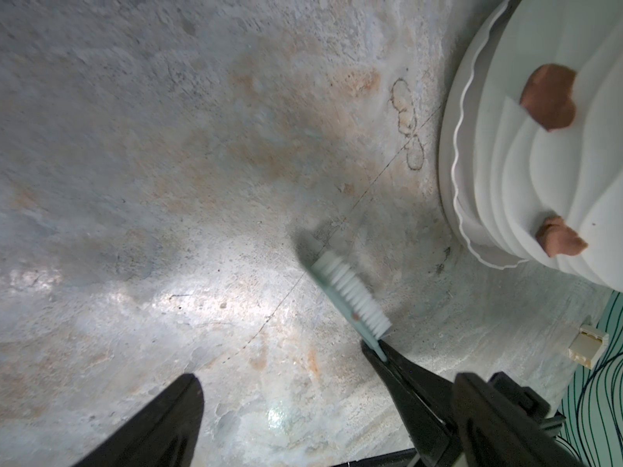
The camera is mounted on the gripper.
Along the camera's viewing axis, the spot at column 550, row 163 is 12.8 cm out.
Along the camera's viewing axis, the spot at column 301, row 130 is 14.9 cm out.
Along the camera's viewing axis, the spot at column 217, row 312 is 15.4 cm out.
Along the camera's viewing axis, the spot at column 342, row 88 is 15.3 cm out.
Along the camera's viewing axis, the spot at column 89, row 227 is 12.1 cm out.
